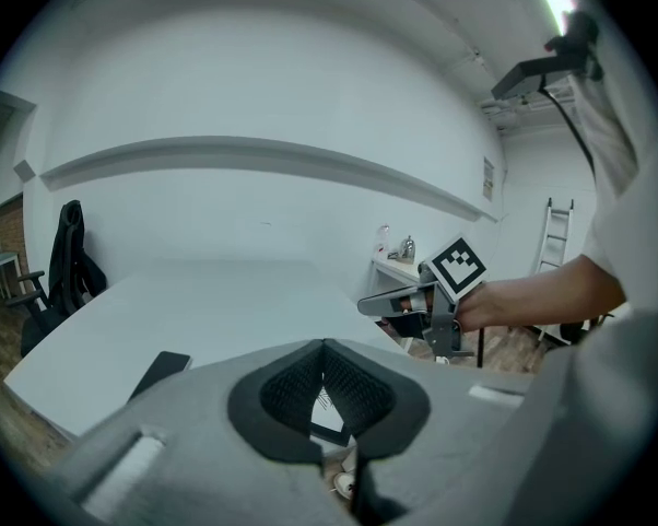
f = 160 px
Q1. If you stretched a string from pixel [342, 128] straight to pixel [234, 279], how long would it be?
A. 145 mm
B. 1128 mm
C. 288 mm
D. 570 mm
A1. B

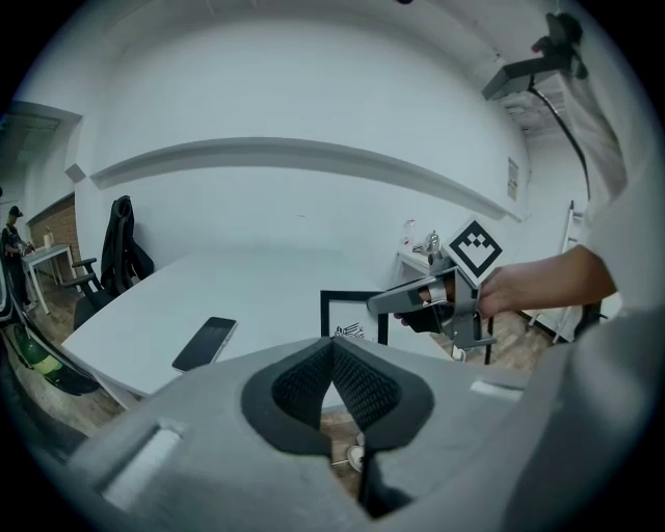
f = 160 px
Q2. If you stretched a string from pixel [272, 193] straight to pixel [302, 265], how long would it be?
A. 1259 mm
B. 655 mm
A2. B

